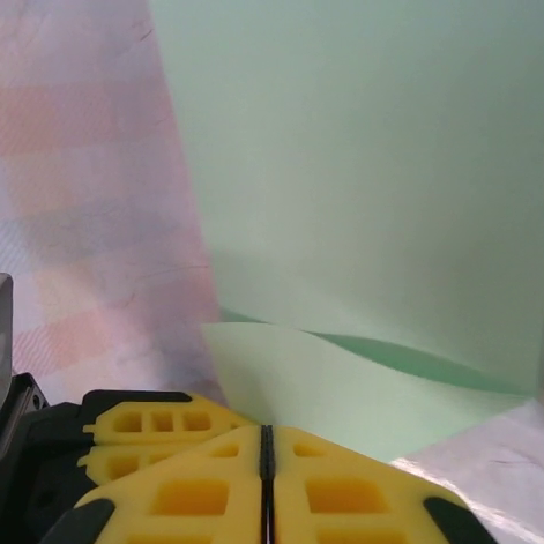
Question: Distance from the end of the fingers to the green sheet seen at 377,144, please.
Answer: 6.9 centimetres.

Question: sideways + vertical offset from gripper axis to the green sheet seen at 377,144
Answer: Right 2.4 centimetres, then up 5.5 centimetres.

